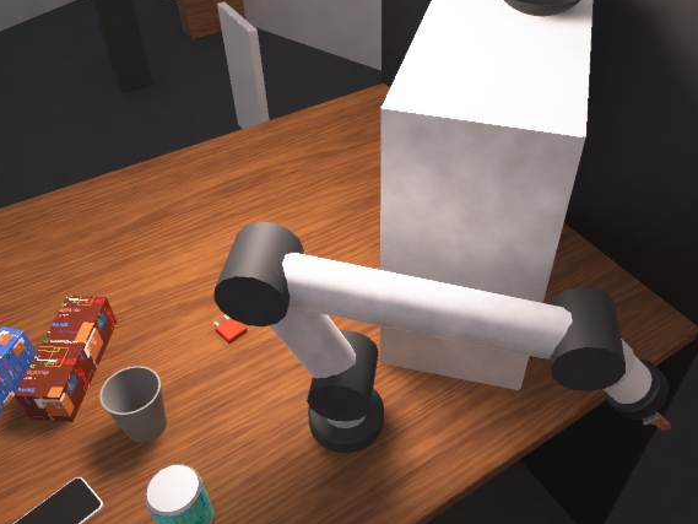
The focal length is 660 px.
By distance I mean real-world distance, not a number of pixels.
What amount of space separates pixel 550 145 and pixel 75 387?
2.745 feet

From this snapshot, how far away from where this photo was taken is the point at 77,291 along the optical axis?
1.330 meters

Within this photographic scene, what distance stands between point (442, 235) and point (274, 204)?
0.651m

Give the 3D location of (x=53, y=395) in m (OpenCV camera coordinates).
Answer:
(-0.455, 0.207, 1.072)

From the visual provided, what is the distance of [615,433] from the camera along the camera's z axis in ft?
5.128

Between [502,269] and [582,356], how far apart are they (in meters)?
0.187

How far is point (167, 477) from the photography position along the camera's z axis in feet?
3.018

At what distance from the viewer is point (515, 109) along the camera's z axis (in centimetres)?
80.9

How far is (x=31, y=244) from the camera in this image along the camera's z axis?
4.691 ft

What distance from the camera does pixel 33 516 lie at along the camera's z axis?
999 millimetres

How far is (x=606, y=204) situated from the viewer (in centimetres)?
129.4

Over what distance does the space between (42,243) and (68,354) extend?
39.5cm

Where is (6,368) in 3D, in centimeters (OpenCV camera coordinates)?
(-55.3, 17.4, 113.2)

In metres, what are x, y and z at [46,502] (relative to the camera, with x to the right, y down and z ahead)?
(-0.441, 0.352, 1.013)

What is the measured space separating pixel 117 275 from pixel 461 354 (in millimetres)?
706

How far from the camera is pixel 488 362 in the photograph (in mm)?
1094

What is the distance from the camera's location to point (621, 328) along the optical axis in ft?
3.976

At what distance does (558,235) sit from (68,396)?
2.628 ft
